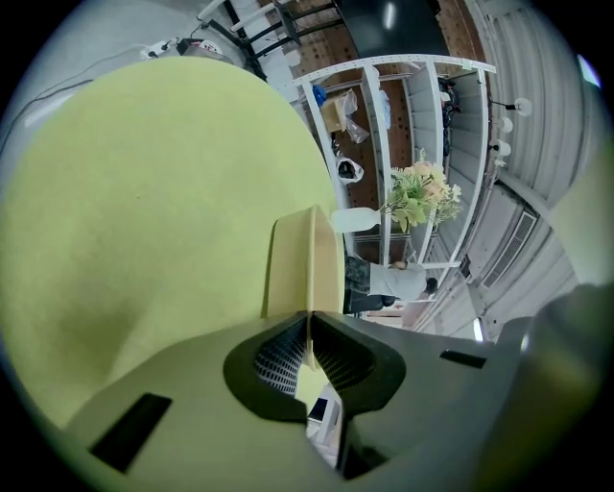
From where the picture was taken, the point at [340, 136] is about 58.6 inches away.
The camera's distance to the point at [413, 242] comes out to 72.6 inches.
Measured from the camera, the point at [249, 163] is 4.9 inches away.
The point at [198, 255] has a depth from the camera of 3.1 inches.
